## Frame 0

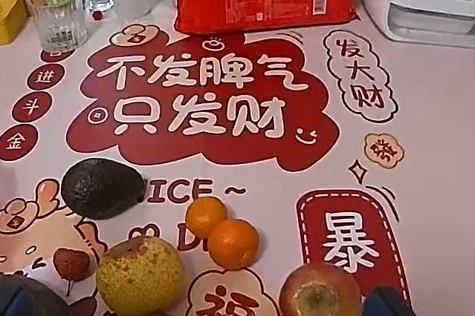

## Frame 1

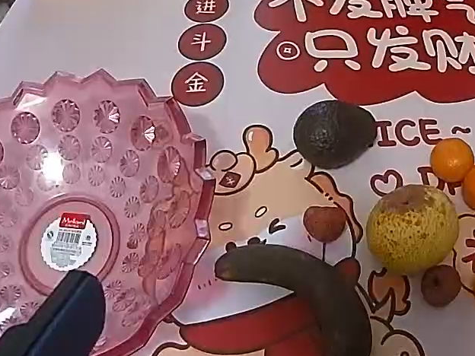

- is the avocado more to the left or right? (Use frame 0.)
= left
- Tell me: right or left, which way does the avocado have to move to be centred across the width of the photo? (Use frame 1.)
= left
